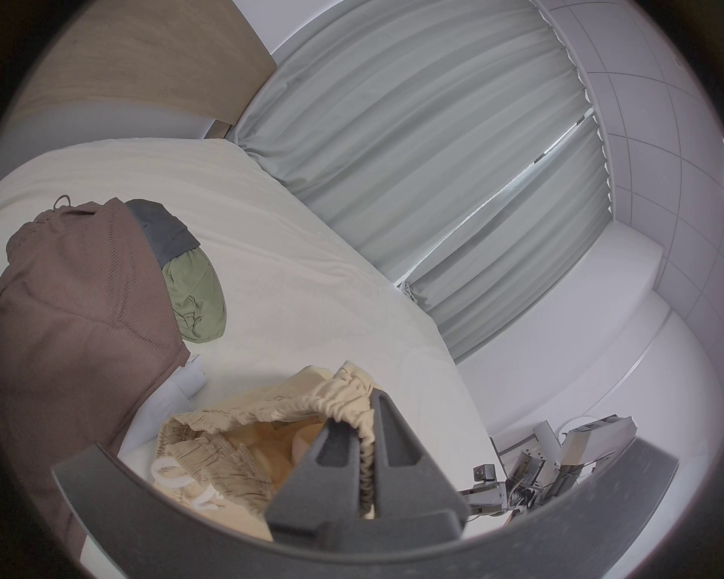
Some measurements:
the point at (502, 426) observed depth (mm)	1492
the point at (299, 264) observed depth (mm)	557
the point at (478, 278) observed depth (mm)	1487
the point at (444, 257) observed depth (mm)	1332
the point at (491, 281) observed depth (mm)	1492
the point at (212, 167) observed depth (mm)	492
